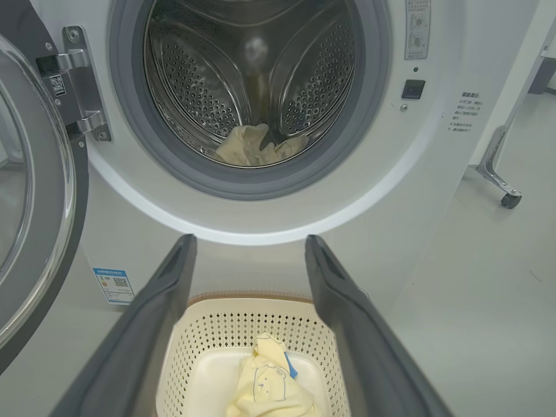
Along the camera's viewing axis, the surface at (530, 399) is 0.52 m out.
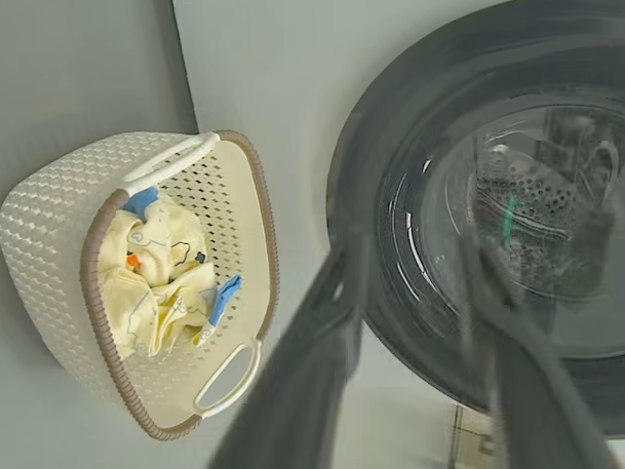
Along the camera's viewing axis, the surface at (39, 53) is 0.50 m out.
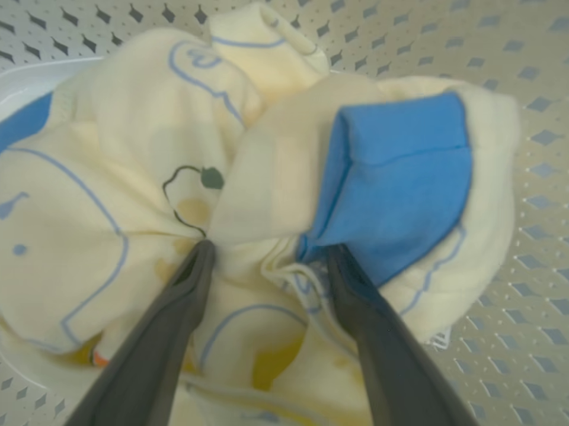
Along the camera's viewing axis, the surface at (501, 312) is 0.23 m out.
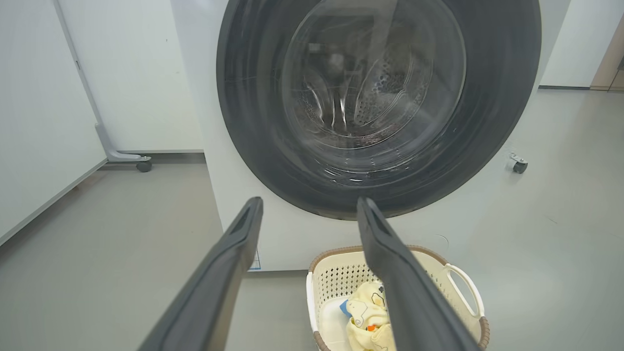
Along the camera's viewing axis, the surface at (368, 313) is 0.46 m out.
